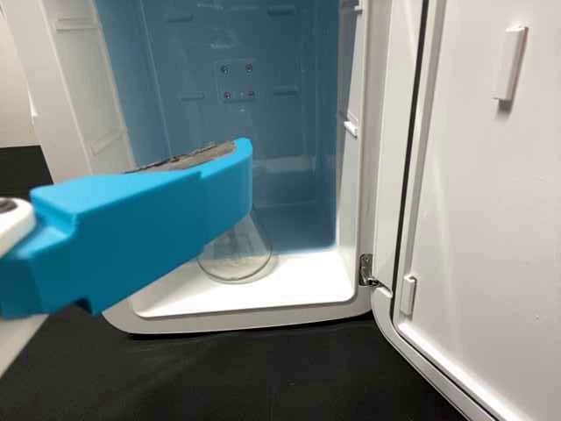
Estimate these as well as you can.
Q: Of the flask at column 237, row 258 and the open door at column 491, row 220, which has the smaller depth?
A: The open door.
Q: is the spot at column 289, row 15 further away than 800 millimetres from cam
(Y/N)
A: N.
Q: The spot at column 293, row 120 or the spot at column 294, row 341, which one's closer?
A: The spot at column 294, row 341.
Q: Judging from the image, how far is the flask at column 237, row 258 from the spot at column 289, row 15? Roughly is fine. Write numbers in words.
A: Two hundred eighty-five millimetres.
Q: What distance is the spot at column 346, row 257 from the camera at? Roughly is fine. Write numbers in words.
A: Three hundred ninety millimetres.
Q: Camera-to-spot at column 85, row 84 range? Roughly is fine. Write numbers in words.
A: Two hundred eighty-two millimetres.
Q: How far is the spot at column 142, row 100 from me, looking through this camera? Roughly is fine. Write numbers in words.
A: Four hundred twenty-seven millimetres.
